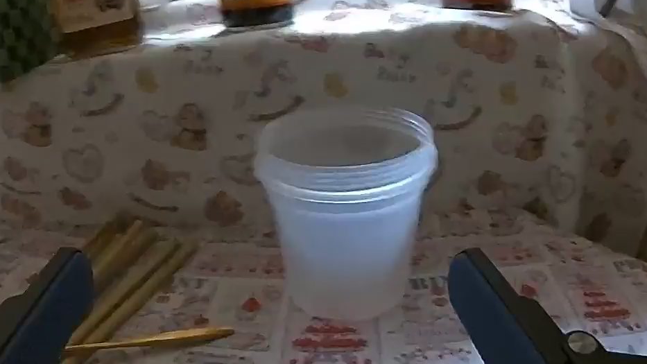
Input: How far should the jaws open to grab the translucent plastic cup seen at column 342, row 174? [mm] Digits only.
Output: 74
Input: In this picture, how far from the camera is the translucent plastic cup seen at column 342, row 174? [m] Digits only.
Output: 0.186
